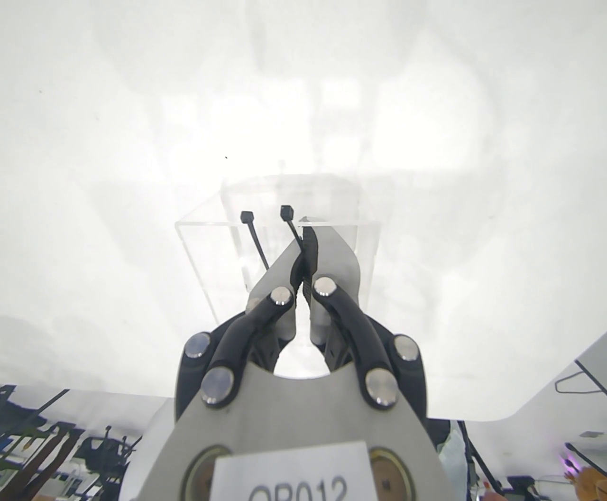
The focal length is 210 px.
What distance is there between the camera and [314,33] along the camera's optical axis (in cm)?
8.8

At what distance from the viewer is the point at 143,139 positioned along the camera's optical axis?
0.379 feet

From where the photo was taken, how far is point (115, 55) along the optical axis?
9.5cm

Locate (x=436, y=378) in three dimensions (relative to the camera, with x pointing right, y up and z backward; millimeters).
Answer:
(124, -150, -220)

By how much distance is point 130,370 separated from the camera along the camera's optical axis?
280mm

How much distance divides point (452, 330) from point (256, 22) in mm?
238

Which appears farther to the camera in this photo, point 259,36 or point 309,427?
point 259,36

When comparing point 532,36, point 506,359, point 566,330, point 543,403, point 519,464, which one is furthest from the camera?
point 519,464

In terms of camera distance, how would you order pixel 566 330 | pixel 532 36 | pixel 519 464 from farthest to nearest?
pixel 519 464 > pixel 566 330 > pixel 532 36

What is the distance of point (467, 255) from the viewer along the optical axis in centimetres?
13.9

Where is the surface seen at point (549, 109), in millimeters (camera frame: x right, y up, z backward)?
(105, 56, -95)

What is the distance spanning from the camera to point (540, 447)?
78.96 inches

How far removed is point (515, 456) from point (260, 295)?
12.168ft

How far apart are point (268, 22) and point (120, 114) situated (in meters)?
0.09

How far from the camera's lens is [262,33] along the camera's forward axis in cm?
8.9

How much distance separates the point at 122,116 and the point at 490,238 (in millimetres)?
219

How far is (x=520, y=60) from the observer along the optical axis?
3.42 inches

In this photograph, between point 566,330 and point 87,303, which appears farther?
point 87,303

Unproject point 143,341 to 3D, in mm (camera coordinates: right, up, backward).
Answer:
(-195, -120, -238)

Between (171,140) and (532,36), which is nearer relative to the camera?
(532,36)

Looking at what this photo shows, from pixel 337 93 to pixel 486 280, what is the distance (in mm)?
155

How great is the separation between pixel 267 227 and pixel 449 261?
124 millimetres

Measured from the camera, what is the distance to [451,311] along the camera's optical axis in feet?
0.55
